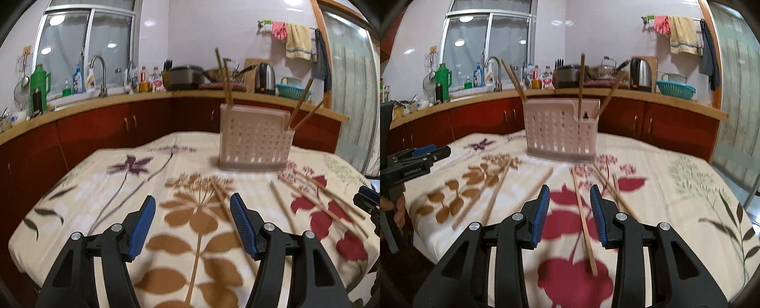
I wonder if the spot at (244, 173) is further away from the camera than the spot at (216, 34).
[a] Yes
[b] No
[b]
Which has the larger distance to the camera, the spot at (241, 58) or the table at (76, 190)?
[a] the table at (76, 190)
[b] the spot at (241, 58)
[b]
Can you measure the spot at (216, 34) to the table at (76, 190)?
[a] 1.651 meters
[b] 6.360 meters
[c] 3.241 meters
[a]
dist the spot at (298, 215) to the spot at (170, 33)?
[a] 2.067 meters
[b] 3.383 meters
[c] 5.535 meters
[a]
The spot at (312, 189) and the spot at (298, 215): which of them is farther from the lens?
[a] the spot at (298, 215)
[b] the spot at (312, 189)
[b]
